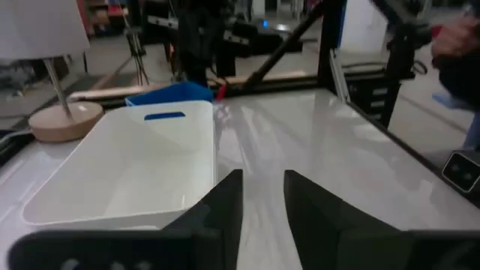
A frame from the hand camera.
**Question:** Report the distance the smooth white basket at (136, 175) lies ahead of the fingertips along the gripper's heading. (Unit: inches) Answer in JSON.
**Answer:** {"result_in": 9.5}

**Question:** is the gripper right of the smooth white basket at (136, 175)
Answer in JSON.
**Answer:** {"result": true}

